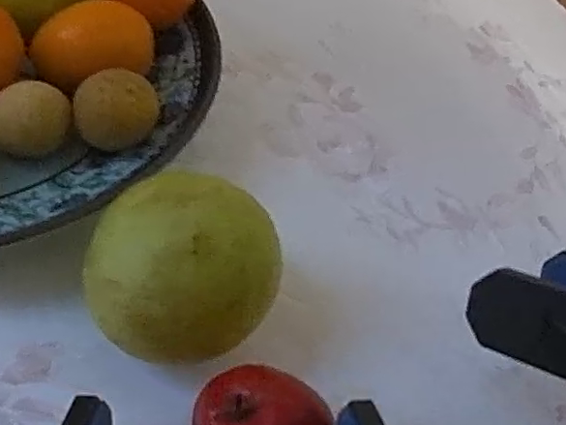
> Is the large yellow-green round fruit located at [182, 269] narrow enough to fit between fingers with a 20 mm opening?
No.
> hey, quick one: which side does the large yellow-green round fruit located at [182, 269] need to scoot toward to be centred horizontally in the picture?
Right.
